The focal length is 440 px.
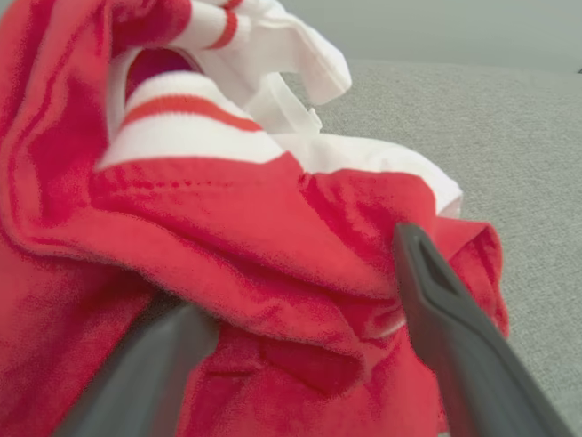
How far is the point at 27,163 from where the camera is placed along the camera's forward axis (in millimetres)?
79

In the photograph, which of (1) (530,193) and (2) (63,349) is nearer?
(2) (63,349)

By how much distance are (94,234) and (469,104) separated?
29.3 cm

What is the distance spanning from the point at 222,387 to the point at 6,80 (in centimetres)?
7.9

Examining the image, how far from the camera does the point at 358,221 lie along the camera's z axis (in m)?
0.103

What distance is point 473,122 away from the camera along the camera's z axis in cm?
28.8

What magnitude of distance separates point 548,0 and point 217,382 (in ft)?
2.708

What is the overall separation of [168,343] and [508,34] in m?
0.821

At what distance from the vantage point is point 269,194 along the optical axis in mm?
94

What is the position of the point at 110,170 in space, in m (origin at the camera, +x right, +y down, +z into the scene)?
(-0.034, -0.009, 0.082)

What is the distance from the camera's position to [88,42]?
85 mm

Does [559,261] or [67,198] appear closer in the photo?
[67,198]

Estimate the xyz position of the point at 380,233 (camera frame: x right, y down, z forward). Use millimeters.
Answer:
(21, 4, 102)

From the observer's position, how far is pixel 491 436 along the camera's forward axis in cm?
6.2

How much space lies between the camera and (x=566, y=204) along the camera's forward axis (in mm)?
258

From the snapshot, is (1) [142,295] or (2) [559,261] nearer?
(1) [142,295]

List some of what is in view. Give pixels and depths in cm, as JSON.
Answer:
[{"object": "clothing", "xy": [19, 252], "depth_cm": 7.6}]

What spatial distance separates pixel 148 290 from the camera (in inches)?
3.36
